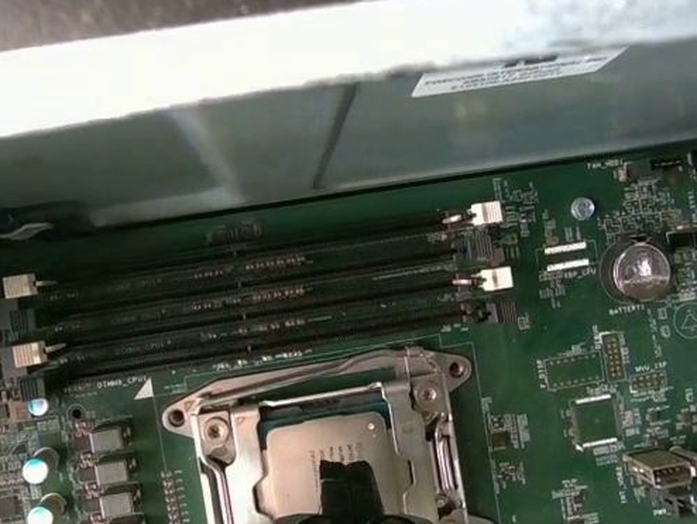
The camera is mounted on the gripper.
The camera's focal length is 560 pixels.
larger camera distance the coin battery located at [635, 269] or point [301, 75] ... coin battery located at [635, 269]
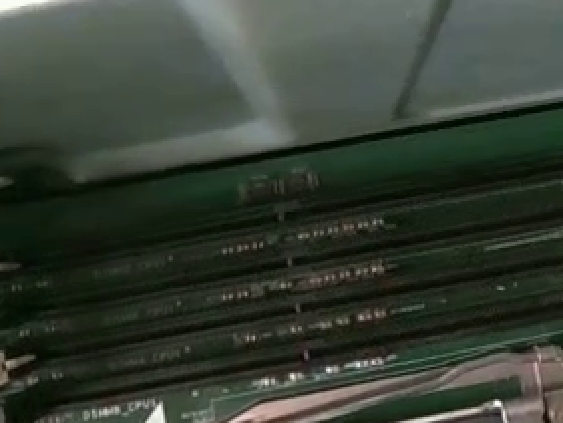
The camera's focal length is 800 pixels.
larger camera distance point [202, 399] or point [242, 65] ... point [202, 399]
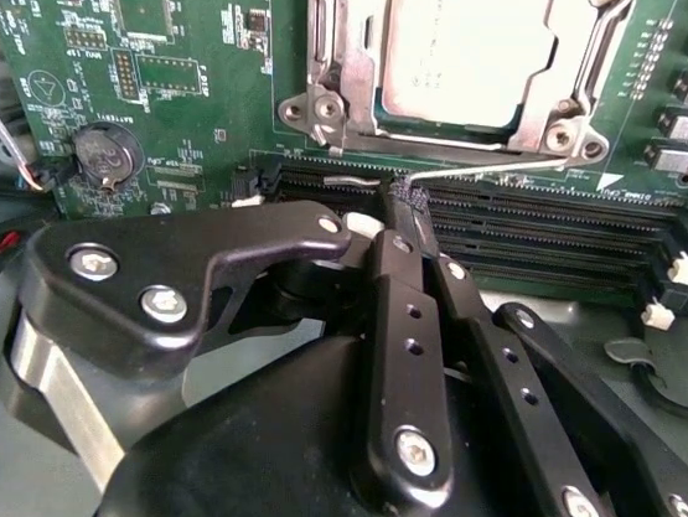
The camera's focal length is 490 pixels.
larger camera distance point [464, 410] or the coin battery located at [102, 153] ... coin battery located at [102, 153]
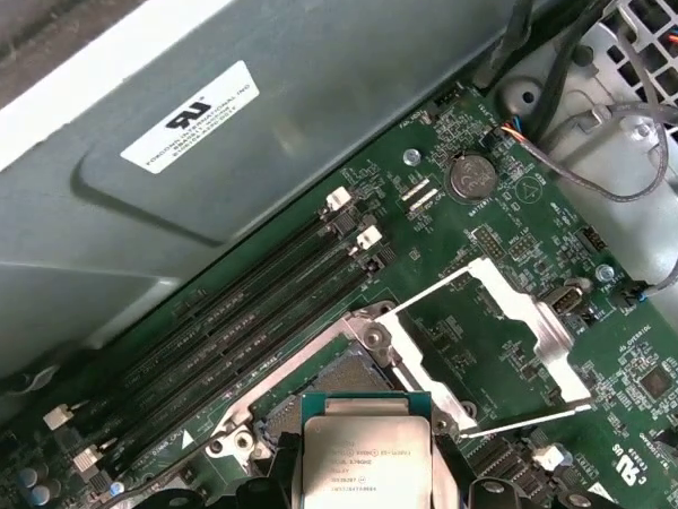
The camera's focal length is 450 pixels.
larger camera distance the thin locking lever located at [545, 419] or the cpu cover located at [522, 316] ... thin locking lever
